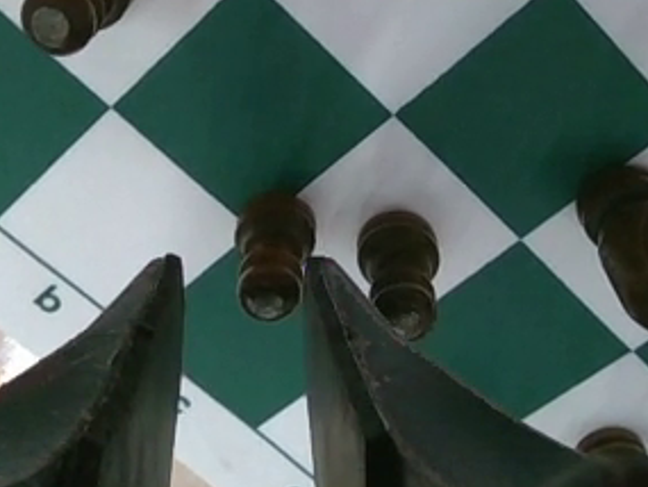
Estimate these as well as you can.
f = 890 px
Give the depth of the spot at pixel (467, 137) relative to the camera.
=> 16.7 cm
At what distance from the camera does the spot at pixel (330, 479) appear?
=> 10.8 cm
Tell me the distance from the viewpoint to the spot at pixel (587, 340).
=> 19.1 cm
